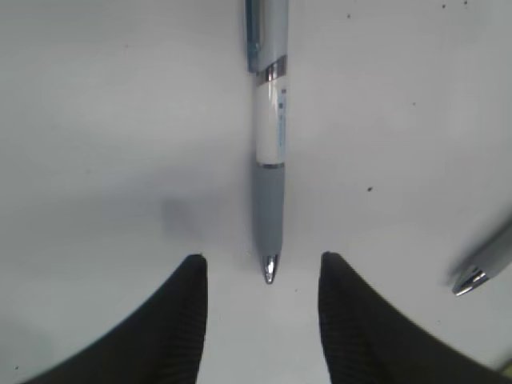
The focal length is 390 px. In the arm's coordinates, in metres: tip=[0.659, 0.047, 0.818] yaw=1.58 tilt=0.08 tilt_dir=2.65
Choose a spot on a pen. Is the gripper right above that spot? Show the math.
Pen: pixel (491, 260)
Where the gripper would land: (258, 222)
Error right in the image ≈ 0.103 m
Error up in the image ≈ -0.021 m
Image right, in the arm's axes = (cos(yaw), sin(yaw)) = (cos(1.58), sin(1.58)) = (-0.009, 1.000)
Image up, in the arm's axes = (-sin(yaw), cos(yaw)) = (-1.000, -0.009)
Move = error right × image right + error up × image up = 0.103 × (-0.009, 1.000) + (-0.021) × (-1.000, -0.009) = (0.020, 0.103) m
Goal = tip + move = (0.659, 0.047) + (0.020, 0.103) = (0.679, 0.150) m
Distance to move = √(0.020² + 0.103²) = 0.105 m
Lined up (within 0.02 m)? 0.105 ≥ 0.02, so no
